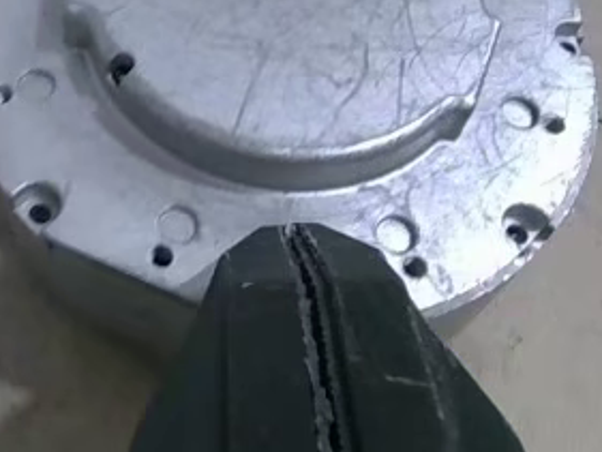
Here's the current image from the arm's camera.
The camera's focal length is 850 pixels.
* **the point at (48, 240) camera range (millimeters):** 102
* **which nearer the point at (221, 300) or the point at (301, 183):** point at (221, 300)
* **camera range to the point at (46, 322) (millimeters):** 127
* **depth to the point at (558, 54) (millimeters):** 122
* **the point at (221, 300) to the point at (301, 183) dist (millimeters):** 29
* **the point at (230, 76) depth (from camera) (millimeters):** 107
